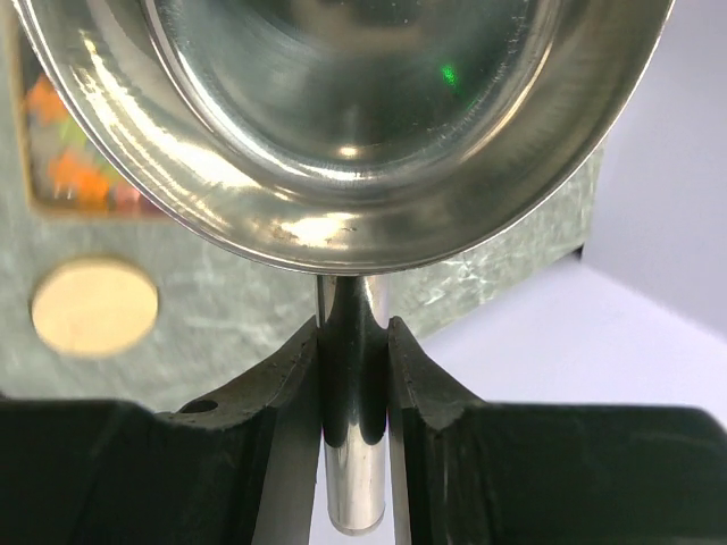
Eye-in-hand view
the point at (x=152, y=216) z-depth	33 centimeters
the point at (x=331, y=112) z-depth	11 centimeters
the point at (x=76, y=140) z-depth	27 centimeters
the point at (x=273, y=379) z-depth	9 centimeters
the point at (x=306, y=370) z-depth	10 centimeters
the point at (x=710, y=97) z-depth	49 centimeters
